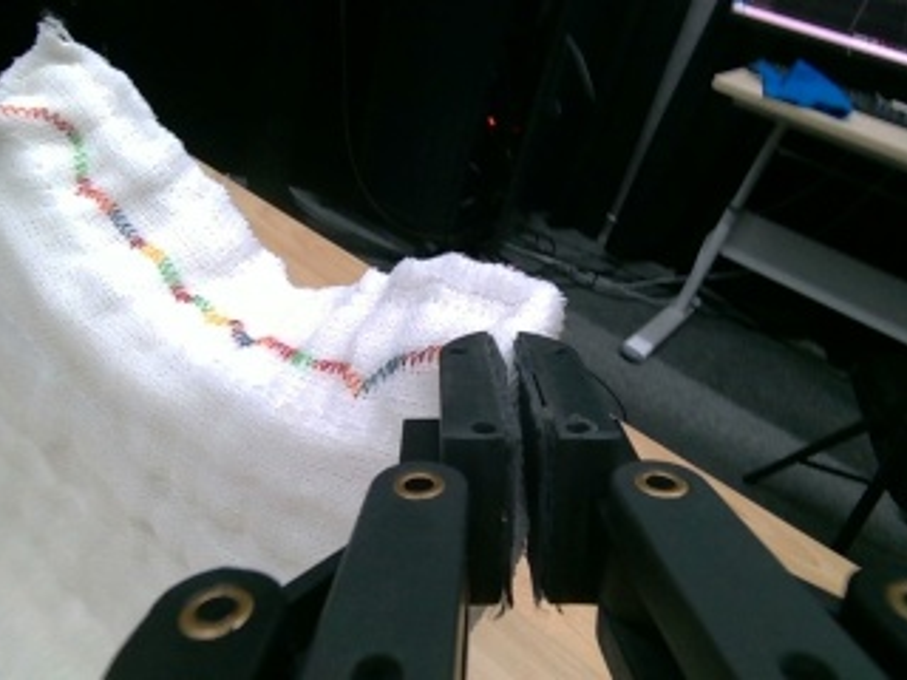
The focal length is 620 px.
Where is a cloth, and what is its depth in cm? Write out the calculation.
Location: (797, 83)
Endpoints: (756, 70), (846, 96)
Span in pixels = √((846 − 756)² + (96 − 70)²) = 94 px
Physical span ≈ 19.1 cm
Depth = focal length × physical span / span in pixels = 620 × 19.1 / 94 = 126.0 cm
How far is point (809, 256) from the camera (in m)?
1.729
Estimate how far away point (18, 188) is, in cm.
19.4
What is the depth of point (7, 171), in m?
0.195
